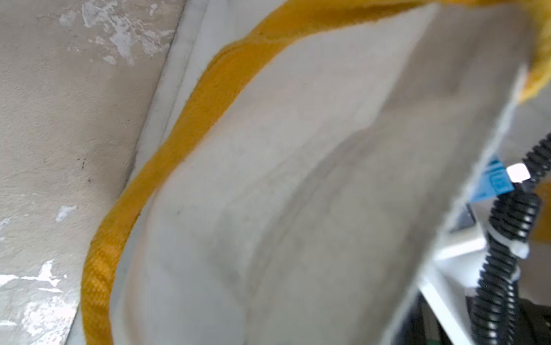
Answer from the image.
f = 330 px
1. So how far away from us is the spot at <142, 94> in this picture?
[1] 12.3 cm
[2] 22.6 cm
2
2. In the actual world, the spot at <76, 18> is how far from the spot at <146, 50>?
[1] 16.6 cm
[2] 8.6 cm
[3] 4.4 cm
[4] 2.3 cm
3
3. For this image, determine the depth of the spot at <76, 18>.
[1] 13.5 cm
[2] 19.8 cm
2
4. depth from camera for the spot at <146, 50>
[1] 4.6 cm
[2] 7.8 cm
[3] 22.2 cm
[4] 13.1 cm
3
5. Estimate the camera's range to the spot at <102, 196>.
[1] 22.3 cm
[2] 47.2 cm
1
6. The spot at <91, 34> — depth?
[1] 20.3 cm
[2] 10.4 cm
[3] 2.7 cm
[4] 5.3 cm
1
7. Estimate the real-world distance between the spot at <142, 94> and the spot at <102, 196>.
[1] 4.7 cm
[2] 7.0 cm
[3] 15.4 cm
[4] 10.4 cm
2
